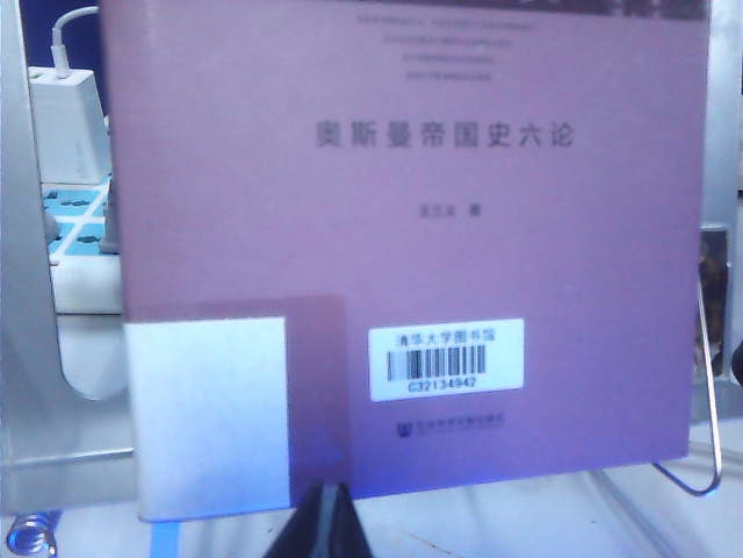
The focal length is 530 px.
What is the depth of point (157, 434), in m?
0.124
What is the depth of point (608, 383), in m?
0.147
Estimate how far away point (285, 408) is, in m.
0.128
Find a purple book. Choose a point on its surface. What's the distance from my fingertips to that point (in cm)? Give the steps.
Where the fingertips would meet: pixel (329, 491), depth ≈ 9.5 cm
Purple book: pixel (405, 231), depth ≈ 12.7 cm
Forward = object depth − fingertip depth = 12.7 − 9.5 = 3.2 cm
Right of the fingertips ≈ 1.5 cm
Down from the fingertips ≈ -5.0 cm
Straight-line distance = √(forward² + right² + down²) = √(3.2² + 1.5² + (-5.0)²) = 6.1 cm
